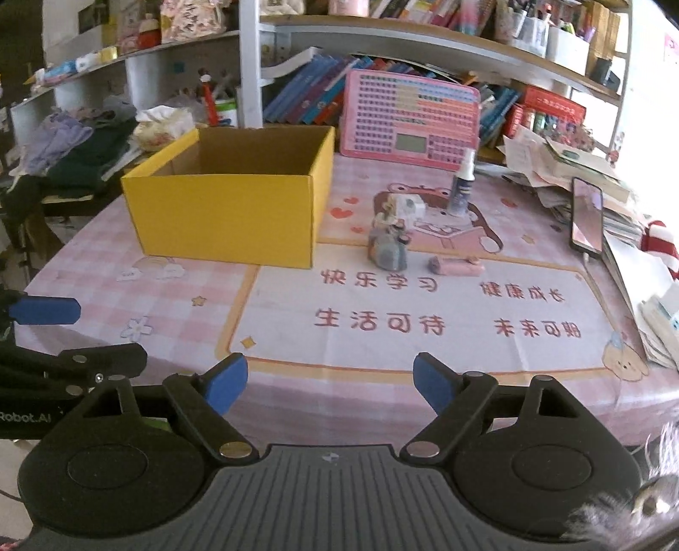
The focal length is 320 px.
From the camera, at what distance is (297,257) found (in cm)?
36.5

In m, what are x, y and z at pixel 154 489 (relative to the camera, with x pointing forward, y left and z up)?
(0.039, 0.032, -0.037)

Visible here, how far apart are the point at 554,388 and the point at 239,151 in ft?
1.747

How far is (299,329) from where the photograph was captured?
1.006 ft

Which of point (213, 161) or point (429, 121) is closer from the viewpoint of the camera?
point (213, 161)

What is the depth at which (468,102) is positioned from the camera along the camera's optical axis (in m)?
0.621

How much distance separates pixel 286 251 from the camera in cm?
35.9

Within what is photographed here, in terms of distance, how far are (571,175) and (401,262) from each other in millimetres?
460

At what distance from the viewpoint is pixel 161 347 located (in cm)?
27.4

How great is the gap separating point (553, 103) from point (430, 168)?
440 millimetres

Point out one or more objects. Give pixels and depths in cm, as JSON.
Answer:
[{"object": "pink table", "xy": [126, 305], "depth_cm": 31.0}]

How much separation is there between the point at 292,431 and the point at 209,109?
0.762 meters

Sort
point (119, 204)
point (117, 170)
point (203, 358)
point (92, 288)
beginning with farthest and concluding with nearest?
point (117, 170) → point (119, 204) → point (92, 288) → point (203, 358)

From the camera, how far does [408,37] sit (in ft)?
2.000

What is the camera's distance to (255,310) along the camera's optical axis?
0.321 metres

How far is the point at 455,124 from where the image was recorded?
641mm

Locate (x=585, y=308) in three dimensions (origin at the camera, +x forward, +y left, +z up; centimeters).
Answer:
(35.1, -35.1, -4.4)

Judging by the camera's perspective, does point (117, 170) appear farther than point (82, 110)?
No
